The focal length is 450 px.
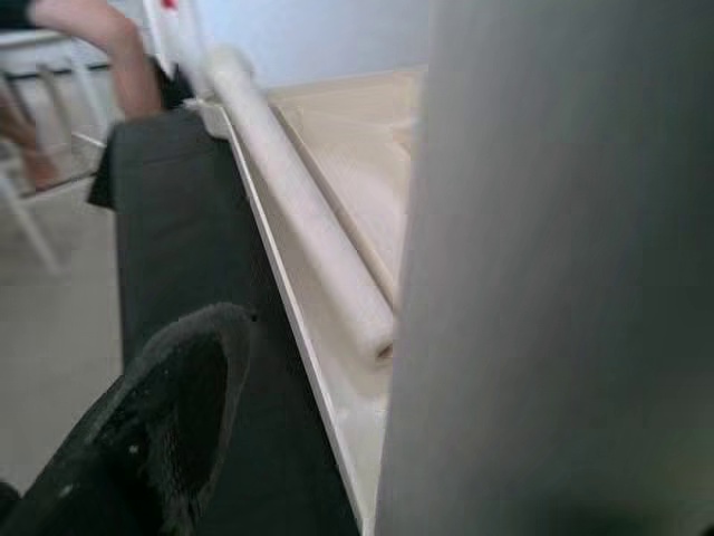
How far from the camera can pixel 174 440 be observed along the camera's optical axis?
6.8 centimetres

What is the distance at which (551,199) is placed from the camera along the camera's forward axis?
35mm

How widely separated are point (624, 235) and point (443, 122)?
1.32 inches

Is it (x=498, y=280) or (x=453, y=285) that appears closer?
(x=498, y=280)

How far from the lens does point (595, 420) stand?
0.132 ft

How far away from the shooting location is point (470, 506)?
2.11 inches

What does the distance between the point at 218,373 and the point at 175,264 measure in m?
0.227

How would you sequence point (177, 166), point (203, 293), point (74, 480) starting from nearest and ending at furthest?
point (74, 480) → point (203, 293) → point (177, 166)

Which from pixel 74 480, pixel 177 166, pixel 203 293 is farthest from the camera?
pixel 177 166

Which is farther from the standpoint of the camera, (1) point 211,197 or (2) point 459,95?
(1) point 211,197

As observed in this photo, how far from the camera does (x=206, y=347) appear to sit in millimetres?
78

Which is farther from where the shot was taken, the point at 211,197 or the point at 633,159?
the point at 211,197

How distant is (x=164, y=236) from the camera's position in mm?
310

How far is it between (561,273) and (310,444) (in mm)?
174

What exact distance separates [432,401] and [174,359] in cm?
4.1

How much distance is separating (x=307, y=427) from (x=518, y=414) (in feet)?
0.538

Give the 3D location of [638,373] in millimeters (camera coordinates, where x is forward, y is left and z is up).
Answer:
(37, -23, -9)

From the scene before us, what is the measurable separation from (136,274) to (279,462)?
0.536 ft

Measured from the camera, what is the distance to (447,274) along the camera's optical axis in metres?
0.067

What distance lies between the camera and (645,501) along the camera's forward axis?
0.148 ft

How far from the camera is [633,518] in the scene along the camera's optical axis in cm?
4.6

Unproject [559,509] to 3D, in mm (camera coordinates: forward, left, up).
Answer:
(48, -21, -26)

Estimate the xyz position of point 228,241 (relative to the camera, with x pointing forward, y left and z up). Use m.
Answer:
(0.303, 0.085, 0.016)
